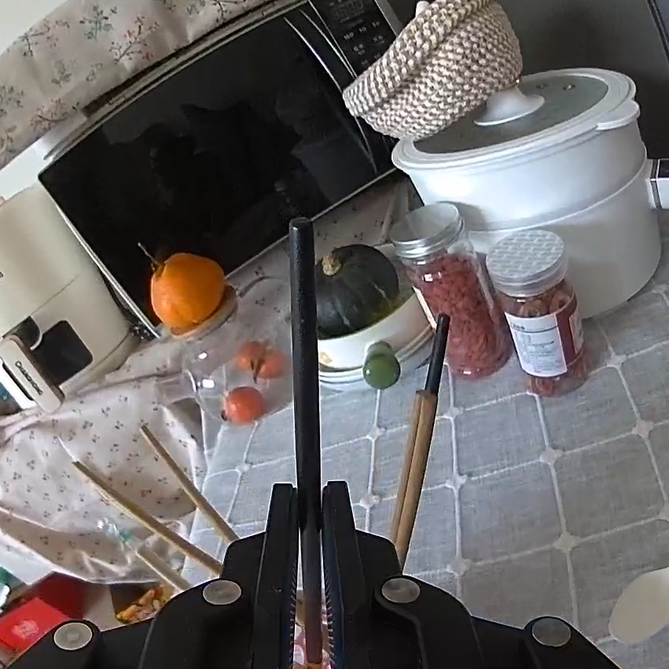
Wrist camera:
To move the white pot near [551, 152] farther from the frame's centre, would a left or right pan of the camera help?
Left

Should someone behind the camera, looking the same way, grab the squash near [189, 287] with their left or right hand to avoid reaching across their body?
Left

Suppose the image is cut down the middle and the two halves trade places. Would the squash then sit in the right-hand half?
Yes

